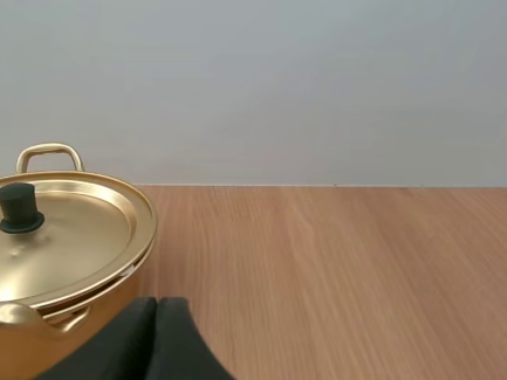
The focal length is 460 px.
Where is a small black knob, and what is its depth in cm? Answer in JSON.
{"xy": [21, 219], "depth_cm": 28.3}
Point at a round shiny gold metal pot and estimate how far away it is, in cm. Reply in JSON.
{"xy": [8, 330], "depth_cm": 22.2}
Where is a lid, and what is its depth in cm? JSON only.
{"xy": [34, 240], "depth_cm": 27.7}
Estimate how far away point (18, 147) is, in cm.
49.3
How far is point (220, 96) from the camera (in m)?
0.458
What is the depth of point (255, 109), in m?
0.463
